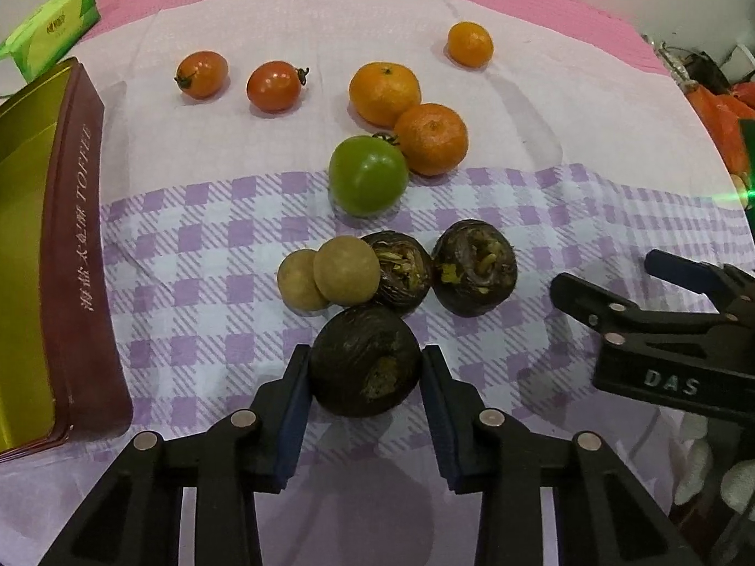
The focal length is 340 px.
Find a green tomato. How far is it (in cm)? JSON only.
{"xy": [368, 173], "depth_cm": 13.5}
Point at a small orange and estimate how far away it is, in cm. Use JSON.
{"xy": [432, 134], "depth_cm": 15.1}
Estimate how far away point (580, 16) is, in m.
0.33
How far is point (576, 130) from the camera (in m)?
0.21
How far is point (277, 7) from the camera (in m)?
0.23
